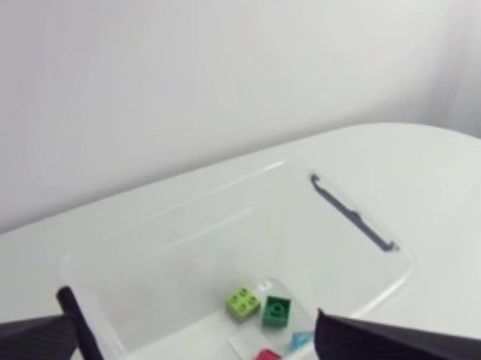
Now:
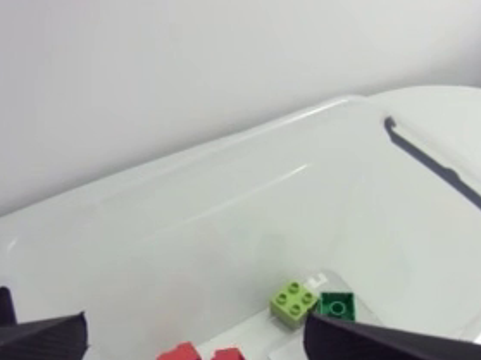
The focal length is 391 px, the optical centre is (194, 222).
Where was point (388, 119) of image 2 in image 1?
[313, 175]
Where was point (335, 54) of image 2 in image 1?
[290, 100]
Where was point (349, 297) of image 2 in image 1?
[288, 300]
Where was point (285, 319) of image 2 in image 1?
[235, 314]
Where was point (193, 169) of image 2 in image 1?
[178, 212]
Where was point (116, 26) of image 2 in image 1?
[115, 82]
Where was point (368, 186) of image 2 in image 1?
[298, 220]
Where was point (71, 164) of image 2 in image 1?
[72, 188]
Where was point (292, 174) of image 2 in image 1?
[243, 213]
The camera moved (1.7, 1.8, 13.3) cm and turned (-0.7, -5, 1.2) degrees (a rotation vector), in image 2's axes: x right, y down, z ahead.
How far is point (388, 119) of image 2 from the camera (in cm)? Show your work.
In image 1: (313, 175)
Lens distortion: too large to triangulate
Depth ~ 25.5 cm
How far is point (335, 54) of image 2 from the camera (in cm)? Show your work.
In image 1: (290, 100)
Lens distortion: too large to triangulate
Depth ~ 53.9 cm
